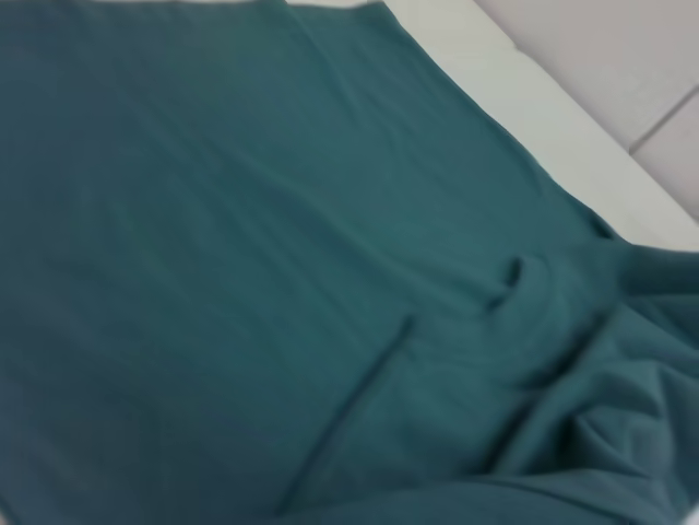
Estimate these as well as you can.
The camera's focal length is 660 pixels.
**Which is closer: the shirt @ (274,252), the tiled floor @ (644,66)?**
Of the shirt @ (274,252) and the tiled floor @ (644,66), nearest the camera position is the shirt.

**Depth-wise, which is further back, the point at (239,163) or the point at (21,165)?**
In terms of distance to the camera, between the point at (239,163) and the point at (21,165) the larger belongs to the point at (239,163).

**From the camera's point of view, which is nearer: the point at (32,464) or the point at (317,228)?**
For the point at (32,464) versus the point at (317,228), closer to the camera is the point at (32,464).

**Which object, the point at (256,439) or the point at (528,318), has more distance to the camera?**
Between the point at (256,439) and the point at (528,318), the more distant from the lens is the point at (528,318).

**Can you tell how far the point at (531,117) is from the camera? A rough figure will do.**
In this image, the depth of the point at (531,117) is roughly 708 mm.

